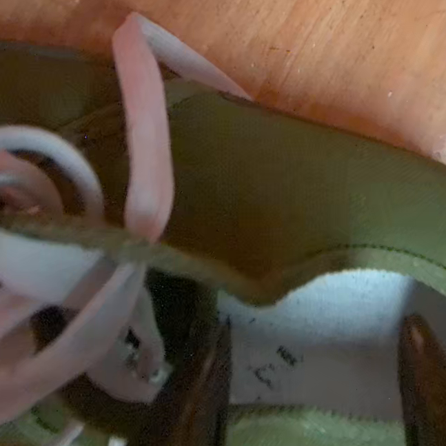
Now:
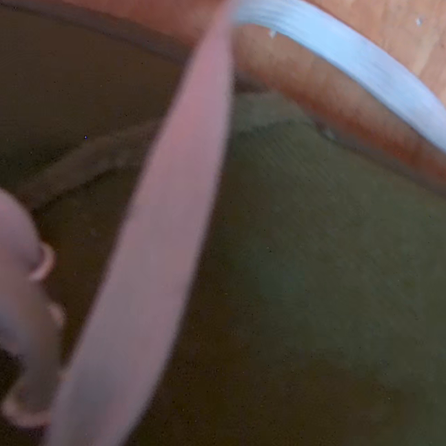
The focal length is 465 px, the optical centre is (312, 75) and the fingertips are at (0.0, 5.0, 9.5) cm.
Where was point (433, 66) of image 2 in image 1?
[264, 95]
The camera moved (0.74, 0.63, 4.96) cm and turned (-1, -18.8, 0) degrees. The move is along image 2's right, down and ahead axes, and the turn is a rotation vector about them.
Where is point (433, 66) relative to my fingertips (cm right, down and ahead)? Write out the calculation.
In image 1: (264, 95)
Lens distortion: small, but non-square pixels can throw off triangulation
Depth by eye ≈ 11.6 cm
Right of the camera = (x − centre x) × depth ÷ focal length = (433 − 312) × 11.6 ÷ 465 = 3.0 cm
Down from the camera = (y − centre y) × depth ÷ focal length = (66 − 75) × 11.6 ÷ 465 = -0.2 cm
Offset = (right, down, depth) − fingertips = (3.0, -0.2, 11.6) − (0.0, 5.0, 9.5) = (3.0, -5.2, 2.1) cm
Would closing now pinch that exact spot? no
